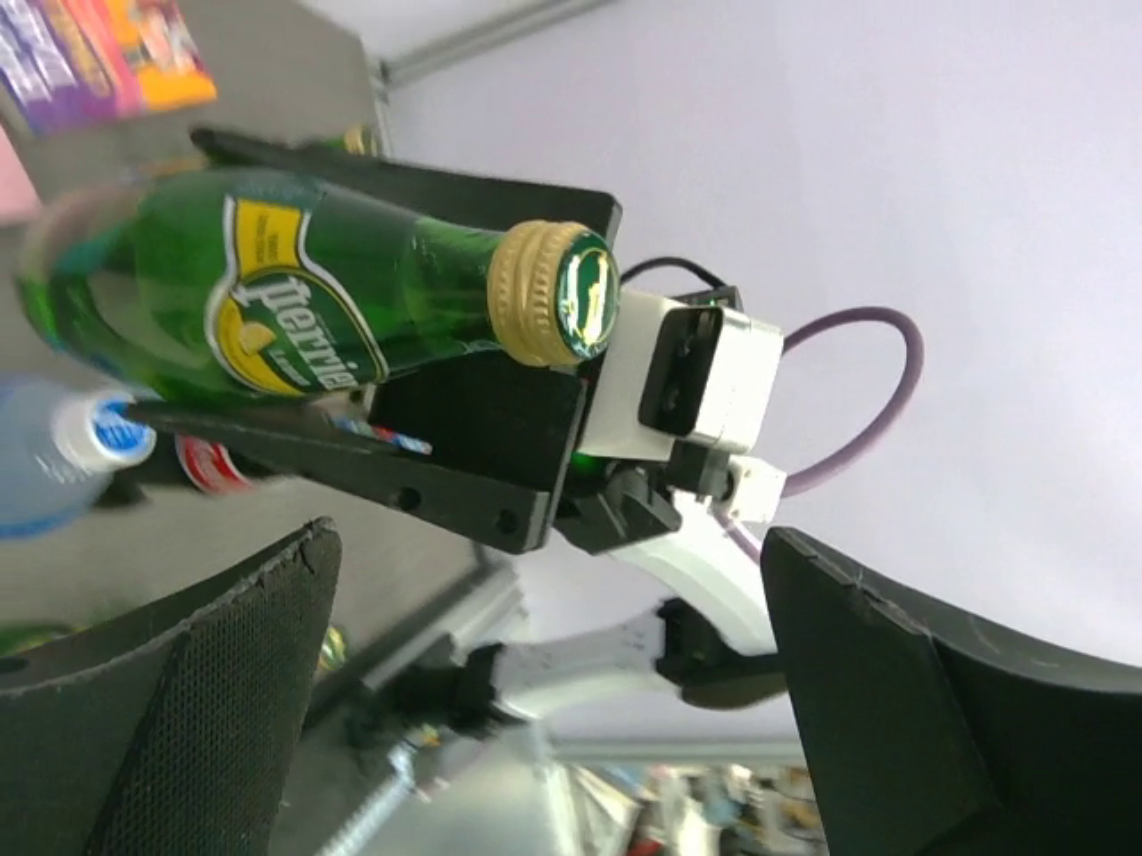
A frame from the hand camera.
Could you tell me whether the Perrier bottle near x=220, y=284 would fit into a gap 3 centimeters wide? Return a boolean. False
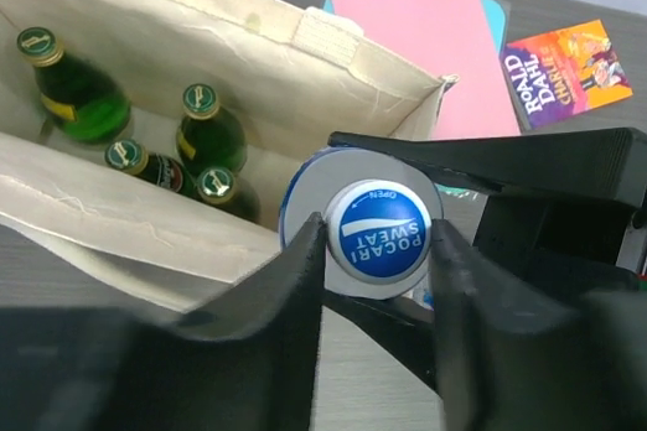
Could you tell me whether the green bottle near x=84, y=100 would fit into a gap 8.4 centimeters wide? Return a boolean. True
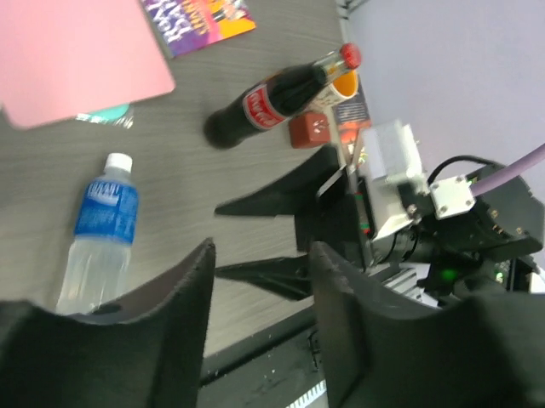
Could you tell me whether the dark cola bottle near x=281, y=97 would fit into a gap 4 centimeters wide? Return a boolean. False
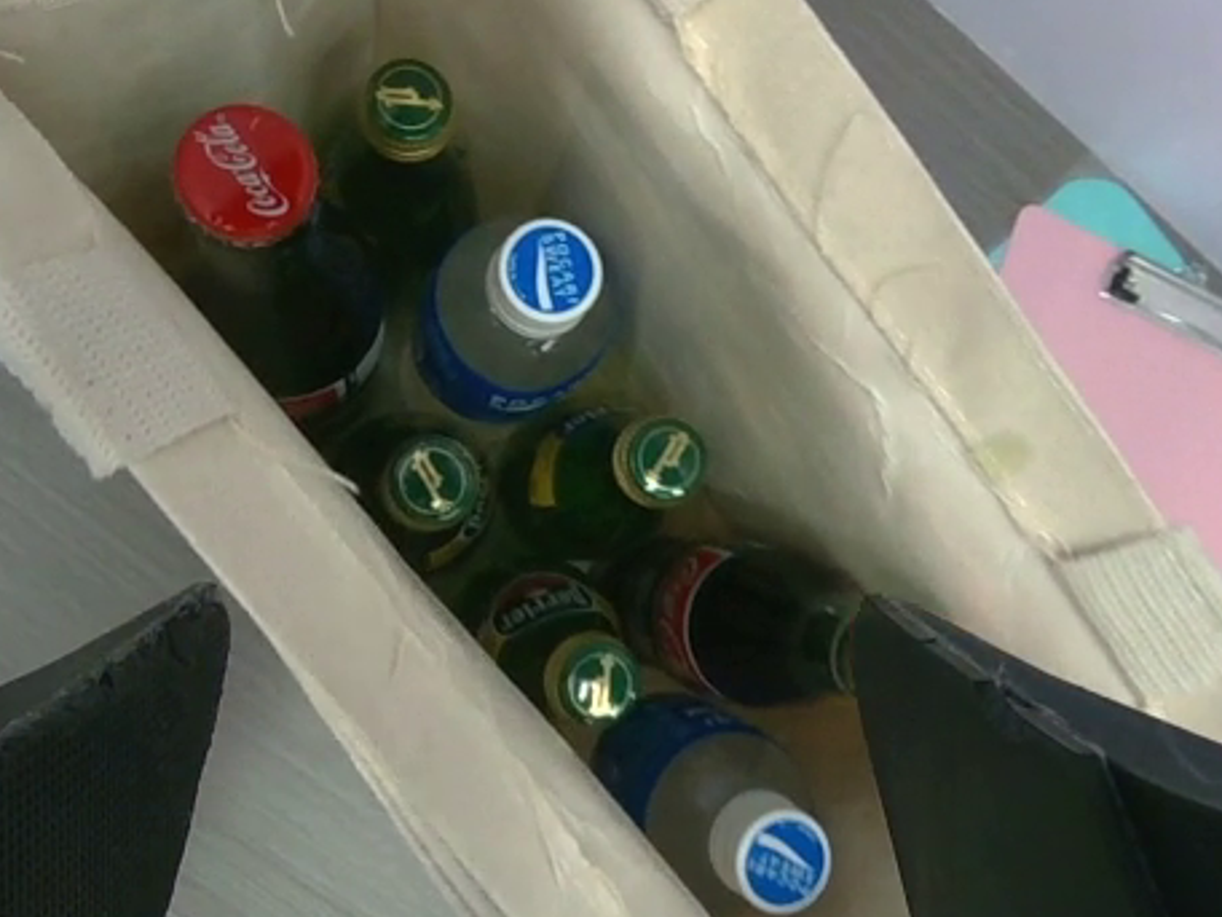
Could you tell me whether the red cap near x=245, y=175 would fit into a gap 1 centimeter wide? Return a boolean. False
